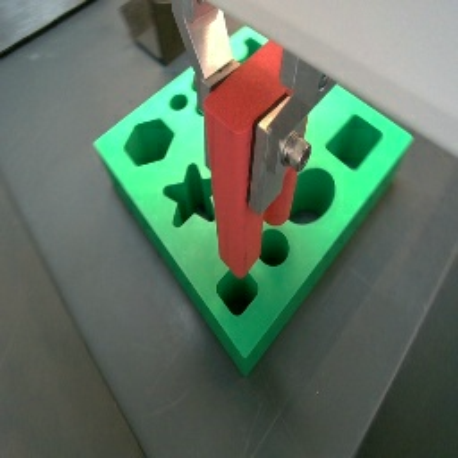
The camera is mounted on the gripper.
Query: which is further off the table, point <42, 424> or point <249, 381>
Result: Point <42, 424>
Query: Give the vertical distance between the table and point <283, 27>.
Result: Approx. 8.2 inches
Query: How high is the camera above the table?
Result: Approx. 9.9 inches
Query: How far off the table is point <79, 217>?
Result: Approx. 0.0 inches
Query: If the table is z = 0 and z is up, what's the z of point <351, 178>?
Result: Approx. 1.9 inches
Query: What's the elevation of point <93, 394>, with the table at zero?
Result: Approx. 0.7 inches
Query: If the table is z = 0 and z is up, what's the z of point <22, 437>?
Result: Approx. 2.2 inches
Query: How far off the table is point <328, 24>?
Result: Approx. 8.4 inches
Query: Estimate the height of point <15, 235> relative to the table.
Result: Approx. 0.8 inches
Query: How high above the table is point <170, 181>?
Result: Approx. 2.0 inches
